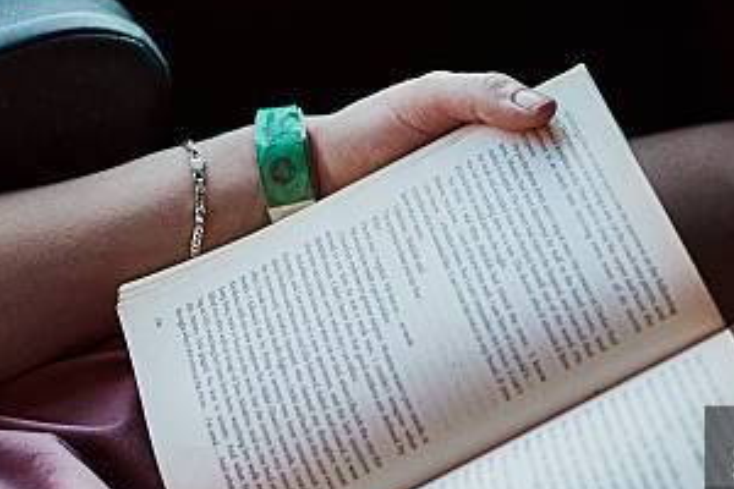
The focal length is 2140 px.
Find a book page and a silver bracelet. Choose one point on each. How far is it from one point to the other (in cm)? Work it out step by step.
Book page: at (407, 328), depth ≈ 71.7 cm
Silver bracelet: at (199, 194), depth ≈ 78.8 cm
Offset across the image ≈ 9.5 cm
Depth offset = 78.8 - 71.7 = 7.1 cm
Total distance = √(offset across the image² + depth offset²) = √(9.5² + 7.1²) = 11.9 cm
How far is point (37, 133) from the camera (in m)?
0.80
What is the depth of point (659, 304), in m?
0.70
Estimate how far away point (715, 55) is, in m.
1.03
